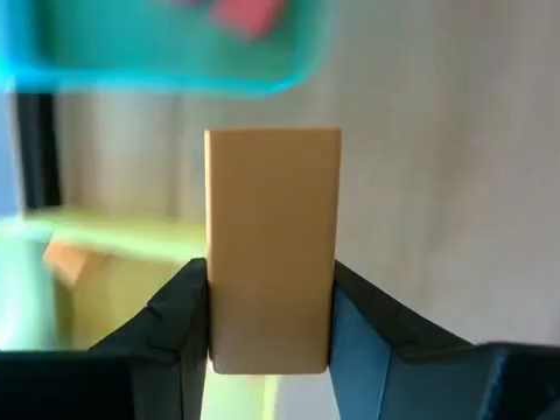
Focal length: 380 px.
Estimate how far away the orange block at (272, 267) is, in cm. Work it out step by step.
Actual size ≈ 5.7 cm
Edge pixels: (272, 128), (272, 373)
Apparent size = 373 − 128 = 245 px
Depth = focal length × actual size ÷ apparent size = 380 × 5.7 ÷ 245 = 8.8 cm
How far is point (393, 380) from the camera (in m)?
0.06
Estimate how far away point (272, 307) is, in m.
0.09
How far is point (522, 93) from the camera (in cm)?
17.9
